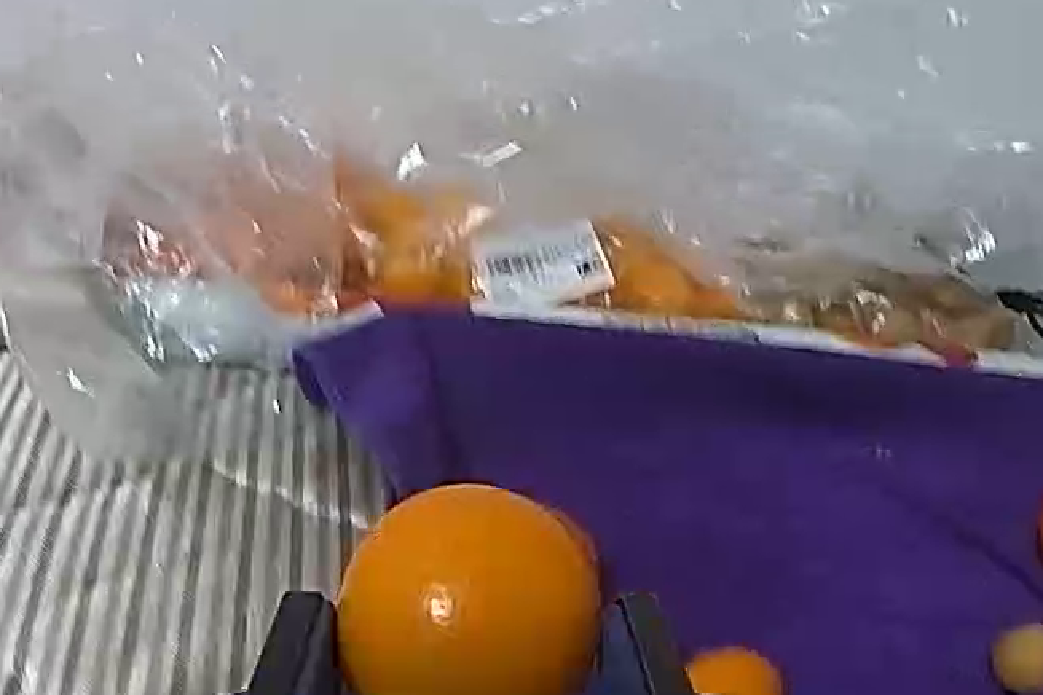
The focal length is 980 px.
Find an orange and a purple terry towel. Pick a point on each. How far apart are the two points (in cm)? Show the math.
Orange: pixel (469, 592), depth: about 10.7 cm
Purple terry towel: pixel (833, 514), depth: about 34.5 cm
Gap across the image: about 13.8 cm
Depth gap = 34.5 - 10.7 = 23.8 cm
Straight-line distance = sqrt(gap across the image^2 + depth gap^2) = sqrt(13.8^2 + 23.8^2) = 27.5 cm
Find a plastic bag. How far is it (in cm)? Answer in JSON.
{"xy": [168, 196], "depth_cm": 37.4}
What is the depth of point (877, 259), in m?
0.45
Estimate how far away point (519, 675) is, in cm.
10.8
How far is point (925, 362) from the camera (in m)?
0.39
